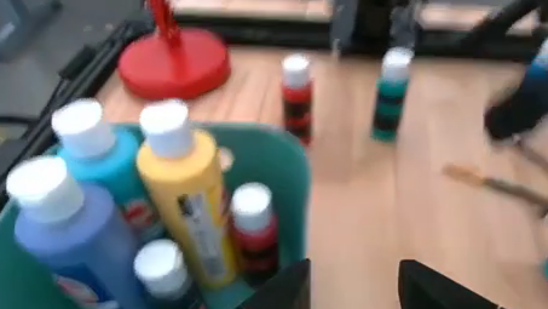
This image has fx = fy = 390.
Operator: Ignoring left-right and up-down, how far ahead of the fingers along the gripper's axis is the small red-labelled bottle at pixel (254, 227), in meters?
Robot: Approx. 0.157 meters.
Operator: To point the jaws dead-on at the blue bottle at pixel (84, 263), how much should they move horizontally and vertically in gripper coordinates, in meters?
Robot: Left by 0.138 meters; down by 0.042 meters.
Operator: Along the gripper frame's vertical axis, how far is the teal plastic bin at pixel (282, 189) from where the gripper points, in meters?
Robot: Down by 0.036 meters.
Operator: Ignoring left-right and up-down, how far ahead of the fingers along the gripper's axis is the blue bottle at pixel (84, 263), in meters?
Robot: Approx. 0.090 meters.
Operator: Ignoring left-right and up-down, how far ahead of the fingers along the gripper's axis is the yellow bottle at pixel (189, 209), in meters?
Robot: Approx. 0.140 meters.
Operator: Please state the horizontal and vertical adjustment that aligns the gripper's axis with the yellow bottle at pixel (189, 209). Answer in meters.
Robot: Left by 0.095 meters; down by 0.028 meters.
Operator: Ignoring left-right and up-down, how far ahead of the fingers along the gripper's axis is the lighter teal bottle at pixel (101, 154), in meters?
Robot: Approx. 0.132 meters.
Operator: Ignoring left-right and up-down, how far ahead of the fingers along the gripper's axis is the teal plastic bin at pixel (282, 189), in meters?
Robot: Approx. 0.209 meters.
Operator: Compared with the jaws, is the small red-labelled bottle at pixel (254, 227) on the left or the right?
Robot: Left.
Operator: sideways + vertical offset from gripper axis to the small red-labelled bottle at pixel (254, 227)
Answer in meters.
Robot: Left by 0.057 meters; down by 0.048 meters.
